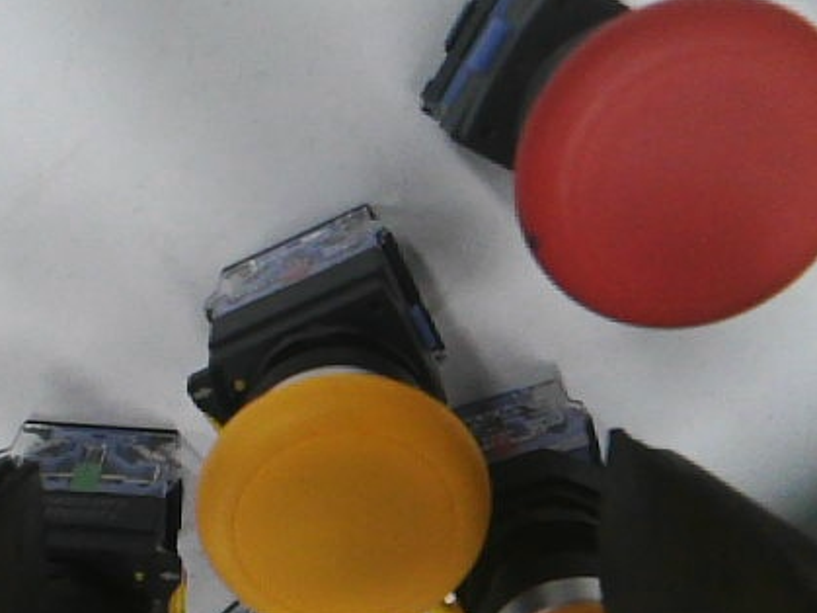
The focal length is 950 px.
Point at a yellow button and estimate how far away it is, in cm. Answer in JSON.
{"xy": [344, 487], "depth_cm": 12.1}
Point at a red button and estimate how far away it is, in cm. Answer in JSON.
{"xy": [695, 145], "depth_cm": 10.5}
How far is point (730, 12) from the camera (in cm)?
10.1
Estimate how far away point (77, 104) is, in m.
0.177
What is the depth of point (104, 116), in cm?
17.8
